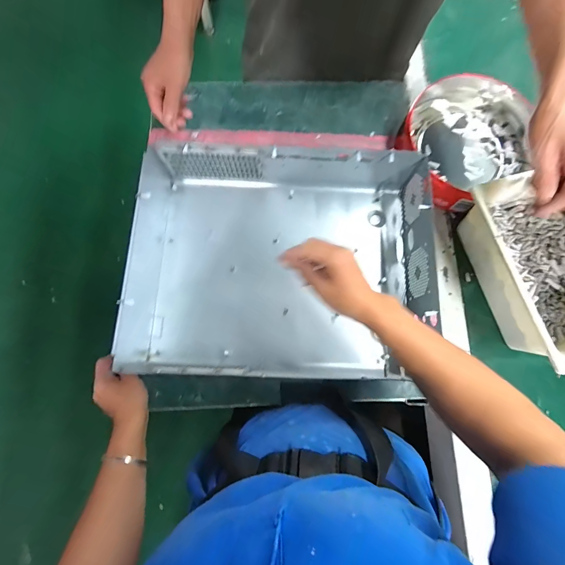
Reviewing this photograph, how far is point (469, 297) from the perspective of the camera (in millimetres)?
537

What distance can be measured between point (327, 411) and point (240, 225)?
0.321 metres

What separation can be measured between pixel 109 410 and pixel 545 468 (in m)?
0.500

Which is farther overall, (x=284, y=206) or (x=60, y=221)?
(x=60, y=221)

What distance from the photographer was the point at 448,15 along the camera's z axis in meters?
0.624

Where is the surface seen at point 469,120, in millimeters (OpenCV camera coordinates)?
(361, -314, 573)

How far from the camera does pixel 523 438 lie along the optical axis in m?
0.255

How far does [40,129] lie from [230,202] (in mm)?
1746

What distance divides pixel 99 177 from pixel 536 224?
164.9cm

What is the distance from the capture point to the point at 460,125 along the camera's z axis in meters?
0.573

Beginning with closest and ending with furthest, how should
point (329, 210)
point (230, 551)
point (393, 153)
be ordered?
point (230, 551), point (393, 153), point (329, 210)

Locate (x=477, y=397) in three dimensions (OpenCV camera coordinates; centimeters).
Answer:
(17.5, 10.2, 27.8)

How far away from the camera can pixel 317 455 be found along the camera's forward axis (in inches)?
13.34

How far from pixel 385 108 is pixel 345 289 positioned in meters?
0.446

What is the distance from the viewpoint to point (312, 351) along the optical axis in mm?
507

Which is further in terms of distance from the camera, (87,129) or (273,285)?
(87,129)

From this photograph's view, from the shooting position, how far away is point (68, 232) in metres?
1.392

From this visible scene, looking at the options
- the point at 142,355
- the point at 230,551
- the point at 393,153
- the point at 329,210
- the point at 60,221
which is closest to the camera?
the point at 230,551

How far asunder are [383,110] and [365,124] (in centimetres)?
4.5

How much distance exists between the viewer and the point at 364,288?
0.320m

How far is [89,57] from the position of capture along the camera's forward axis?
5.699ft

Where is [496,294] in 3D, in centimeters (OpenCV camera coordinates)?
(35.0, 1.8, 49.8)

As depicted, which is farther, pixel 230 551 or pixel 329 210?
pixel 329 210
